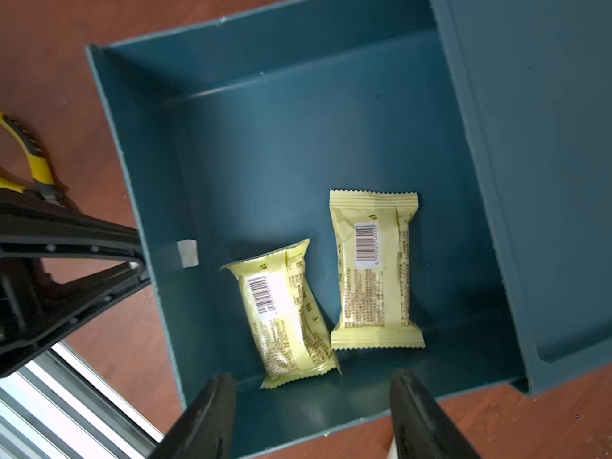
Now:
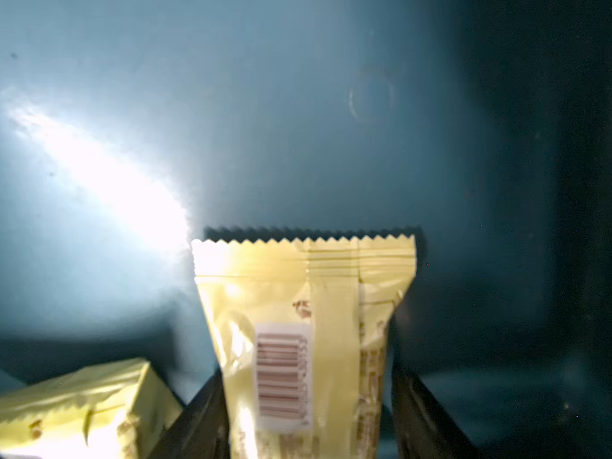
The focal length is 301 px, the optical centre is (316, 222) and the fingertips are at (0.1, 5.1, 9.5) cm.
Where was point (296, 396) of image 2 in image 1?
[373, 250]
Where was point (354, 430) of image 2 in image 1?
[398, 269]
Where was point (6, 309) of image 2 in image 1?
[244, 226]
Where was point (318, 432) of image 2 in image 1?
[382, 269]
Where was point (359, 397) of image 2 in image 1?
[399, 252]
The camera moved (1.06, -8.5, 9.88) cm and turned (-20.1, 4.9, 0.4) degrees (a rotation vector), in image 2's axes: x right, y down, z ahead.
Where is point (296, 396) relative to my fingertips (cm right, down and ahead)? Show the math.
Same point in image 1: (373, 250)
Lens distortion: small
Corrected for the turn = (373, 250) rotated by (20.1, -4.9, -0.4) degrees = (348, 142)
Shift in y = 142 - 396 = -254 px
Pixels from centre = 142 - 222 = -80 px
Depth = (focal length * move down - pixels from centre * move ahead) / shift = (301 * (-8.5) - (-80) * 9.88) / (-254) = (-2558.5 - (-790.4)) / (-254) = -1768.1 / (-254) = 7.0 cm
Right of the camera ≈ -0.5 cm
Down from the camera ≈ 3.8 cm
From the fingertips = (right, down, depth) - fingertips = (-0.5, 3.8, 7.0) - (0.1, 5.1, 9.5) = (-0.6, -1.3, -2.5) cm
Would closing now pinch that exact spot? no
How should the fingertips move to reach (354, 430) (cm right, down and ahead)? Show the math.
Same point in image 1: (398, 269)
Lens distortion: small
Corrected for the turn = (398, 269) rotated by (20.1, -4.9, -0.4) degrees = (371, 162)
Shift in y = 162 - 430 = -268 px
Pixels from centre = 162 - 222 = -60 px
Depth = (focal length * move down - pixels from centre * move ahead) / shift = (301 * (-8.5) - (-60) * 9.88) / (-268) = (-2558.5 - (-592.8)) / (-268) = -1965.7 / (-268) = 7.3 cm
Right of the camera ≈ 0.9 cm
Down from the camera ≈ 4.8 cm
From the fingertips = (right, down, depth) - fingertips = (0.9, 4.8, 7.3) - (0.1, 5.1, 9.5) = (0.8, -0.3, -2.2) cm
Would closing now pinch that exact spot? maybe
